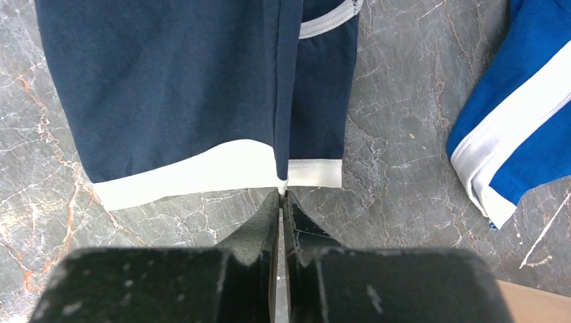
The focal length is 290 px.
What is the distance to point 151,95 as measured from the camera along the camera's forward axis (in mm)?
158

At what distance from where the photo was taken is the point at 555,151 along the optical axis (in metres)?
0.17

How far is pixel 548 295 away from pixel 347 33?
24.9 cm

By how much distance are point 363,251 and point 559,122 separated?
0.19m

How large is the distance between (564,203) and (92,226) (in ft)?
1.04

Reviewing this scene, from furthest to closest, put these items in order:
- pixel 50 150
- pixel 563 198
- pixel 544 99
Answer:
pixel 563 198, pixel 50 150, pixel 544 99

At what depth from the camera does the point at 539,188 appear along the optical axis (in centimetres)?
19.9

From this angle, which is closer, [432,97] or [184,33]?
[184,33]

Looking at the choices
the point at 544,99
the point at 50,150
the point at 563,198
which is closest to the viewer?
the point at 544,99

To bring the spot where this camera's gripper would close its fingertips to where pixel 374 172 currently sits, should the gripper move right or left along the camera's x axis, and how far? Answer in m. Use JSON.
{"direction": "right", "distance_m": 0.059}

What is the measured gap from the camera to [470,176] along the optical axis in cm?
17.0

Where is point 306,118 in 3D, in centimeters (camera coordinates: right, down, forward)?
(1.3, -2.5, 16.8)

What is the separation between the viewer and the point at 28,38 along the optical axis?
15.2 cm

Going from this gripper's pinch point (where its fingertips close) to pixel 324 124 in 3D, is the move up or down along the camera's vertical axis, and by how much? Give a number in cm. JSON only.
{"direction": "up", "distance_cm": 3.9}

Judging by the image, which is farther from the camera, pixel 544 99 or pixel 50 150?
pixel 50 150

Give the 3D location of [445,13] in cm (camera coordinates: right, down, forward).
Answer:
(9.3, -8.6, 16.7)

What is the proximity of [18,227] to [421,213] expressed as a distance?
0.836ft

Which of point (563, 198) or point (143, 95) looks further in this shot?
point (563, 198)

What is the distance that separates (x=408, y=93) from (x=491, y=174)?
0.219ft

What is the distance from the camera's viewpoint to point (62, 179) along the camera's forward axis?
0.560 ft

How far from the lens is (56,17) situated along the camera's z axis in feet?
0.48

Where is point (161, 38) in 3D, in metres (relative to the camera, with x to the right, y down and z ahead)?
(-0.065, -0.065, 0.152)

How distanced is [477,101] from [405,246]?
0.342 feet

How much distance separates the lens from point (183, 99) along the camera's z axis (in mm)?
158

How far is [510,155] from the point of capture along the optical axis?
0.18m

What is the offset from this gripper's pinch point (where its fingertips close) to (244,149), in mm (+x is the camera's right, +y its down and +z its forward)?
(-21, -25, 21)

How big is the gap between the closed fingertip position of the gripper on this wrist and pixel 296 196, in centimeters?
3.8
